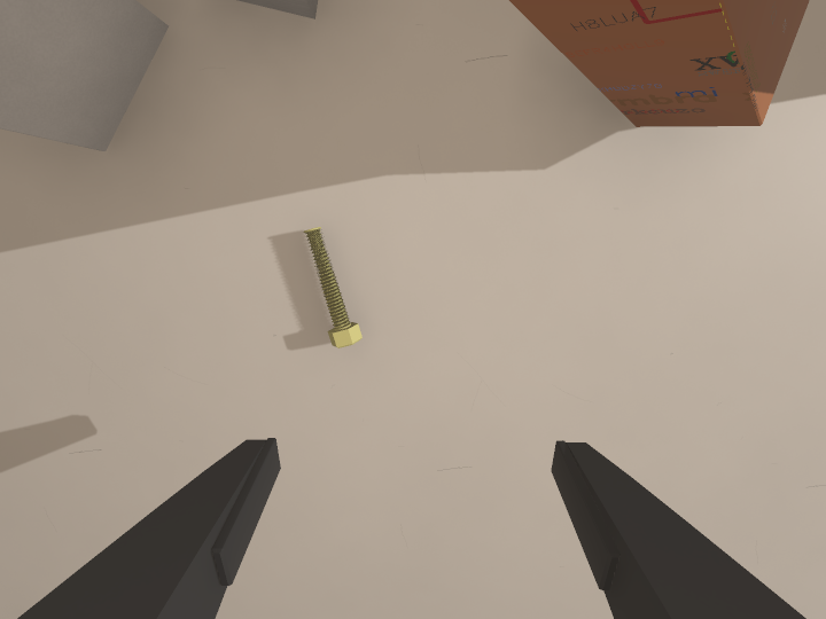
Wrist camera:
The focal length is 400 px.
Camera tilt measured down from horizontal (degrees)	77
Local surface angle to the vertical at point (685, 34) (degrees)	0
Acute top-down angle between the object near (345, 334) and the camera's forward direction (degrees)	17
